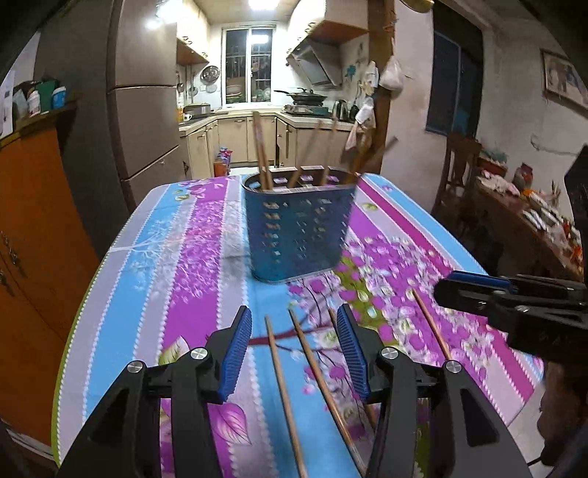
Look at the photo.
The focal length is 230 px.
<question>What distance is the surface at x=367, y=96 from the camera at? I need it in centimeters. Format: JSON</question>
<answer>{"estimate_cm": 127.9}</answer>
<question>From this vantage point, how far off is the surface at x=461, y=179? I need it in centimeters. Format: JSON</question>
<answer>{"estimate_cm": 153.6}</answer>
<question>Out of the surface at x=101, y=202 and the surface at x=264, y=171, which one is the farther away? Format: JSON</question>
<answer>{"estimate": "surface at x=101, y=202"}</answer>
